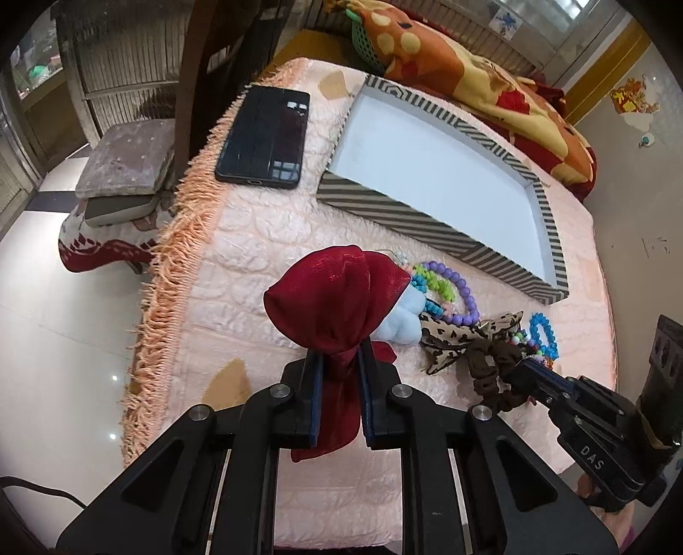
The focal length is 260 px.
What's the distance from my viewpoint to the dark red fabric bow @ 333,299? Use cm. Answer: approx. 8.4 cm
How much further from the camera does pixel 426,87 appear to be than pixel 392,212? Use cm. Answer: approx. 12.5 cm
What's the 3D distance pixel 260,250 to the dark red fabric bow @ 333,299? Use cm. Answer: approx. 11.9 cm
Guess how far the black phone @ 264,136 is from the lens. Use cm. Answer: approx. 21.7 cm
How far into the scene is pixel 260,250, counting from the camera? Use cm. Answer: approx. 18.5 cm
